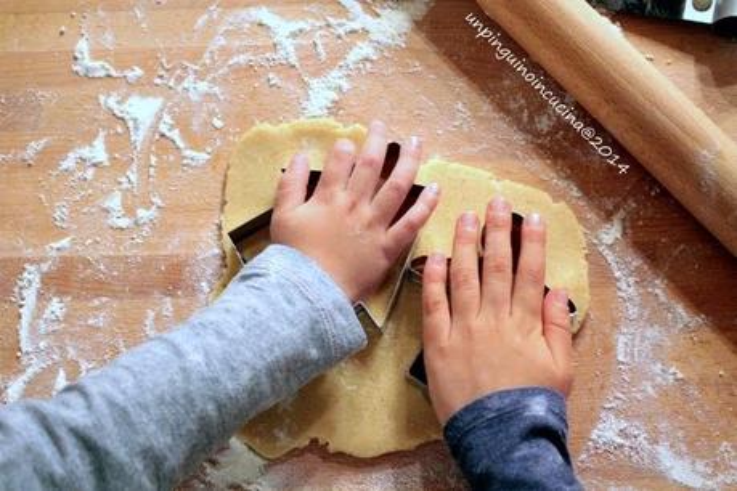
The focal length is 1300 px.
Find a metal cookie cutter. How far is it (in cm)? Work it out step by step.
Location: (260, 223)
Opposite edges: (235, 246), (421, 191)
Span in pixels = √((421 − 235)² + (246 − 191)²) = 194 px
Physical span ≈ 11.9 cm
Depth = focal length × physical span ÷ span in pixels = 1300 × 11.9 ÷ 194 = 79.7 cm
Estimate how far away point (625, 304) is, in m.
0.788
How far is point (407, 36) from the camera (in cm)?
83.0
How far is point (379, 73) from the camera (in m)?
0.822
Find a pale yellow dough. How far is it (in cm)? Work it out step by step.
Location: (381, 368)
Opposite edges: (336, 451), (432, 159)
Span in pixels = √((432 − 336)² + (451 − 159)²) = 307 px
Physical span ≈ 18.4 cm
Depth = focal length × physical span ÷ span in pixels = 1300 × 18.4 ÷ 307 = 77.9 cm
